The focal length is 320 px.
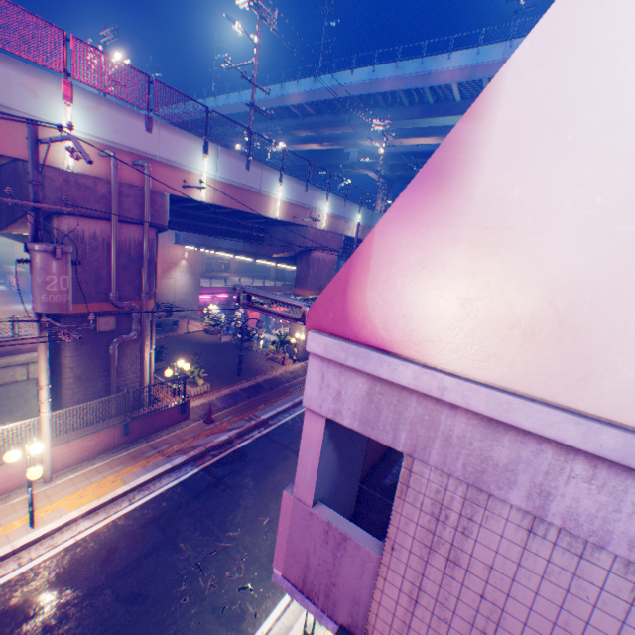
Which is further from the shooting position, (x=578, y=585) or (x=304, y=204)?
(x=304, y=204)

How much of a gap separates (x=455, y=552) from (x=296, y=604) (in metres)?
7.28

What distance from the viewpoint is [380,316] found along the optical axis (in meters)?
2.61

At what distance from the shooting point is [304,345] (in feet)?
71.4

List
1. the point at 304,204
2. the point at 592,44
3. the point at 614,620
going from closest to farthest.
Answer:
the point at 592,44 → the point at 614,620 → the point at 304,204

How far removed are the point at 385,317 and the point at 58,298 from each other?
28.3 ft

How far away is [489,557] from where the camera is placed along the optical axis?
2.32m

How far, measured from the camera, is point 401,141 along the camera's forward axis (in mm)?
41438

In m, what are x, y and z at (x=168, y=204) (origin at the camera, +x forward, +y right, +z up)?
(12.38, -5.82, 4.39)

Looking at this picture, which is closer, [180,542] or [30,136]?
[30,136]

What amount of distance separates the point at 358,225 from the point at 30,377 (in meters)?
20.8

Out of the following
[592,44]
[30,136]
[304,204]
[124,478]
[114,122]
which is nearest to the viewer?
[592,44]

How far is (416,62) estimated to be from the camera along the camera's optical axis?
30844 mm

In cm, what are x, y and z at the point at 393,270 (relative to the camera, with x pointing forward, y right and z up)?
(251, 60, 37)

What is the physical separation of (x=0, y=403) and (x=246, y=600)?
17.8 metres

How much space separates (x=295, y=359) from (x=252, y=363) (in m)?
2.90

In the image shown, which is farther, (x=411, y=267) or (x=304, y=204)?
(x=304, y=204)

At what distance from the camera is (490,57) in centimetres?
2752

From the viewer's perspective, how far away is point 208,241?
1032 inches

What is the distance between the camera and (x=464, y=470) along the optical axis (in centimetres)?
234

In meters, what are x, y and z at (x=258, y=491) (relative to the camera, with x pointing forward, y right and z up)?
(10.73, -2.00, -5.89)

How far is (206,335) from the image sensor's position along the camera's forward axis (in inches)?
977

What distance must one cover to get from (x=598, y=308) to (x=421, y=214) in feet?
4.03
